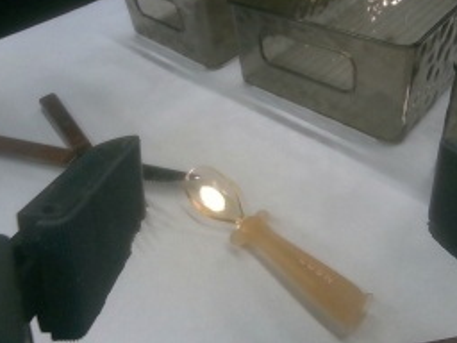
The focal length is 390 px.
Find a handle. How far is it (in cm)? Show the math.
Pixel: (329, 295)
Endpoints: (242, 219), (359, 322)
Size in the image = √((359 - 242)² + (322 - 219)²) = 156 px
Physical size ≈ 8.3 cm
Distance = focal length × physical size / size in the image = 390 × 8.3 / 156 = 20.8 cm
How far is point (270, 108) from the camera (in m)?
0.316
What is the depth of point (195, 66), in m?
0.381
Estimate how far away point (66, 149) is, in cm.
29.6
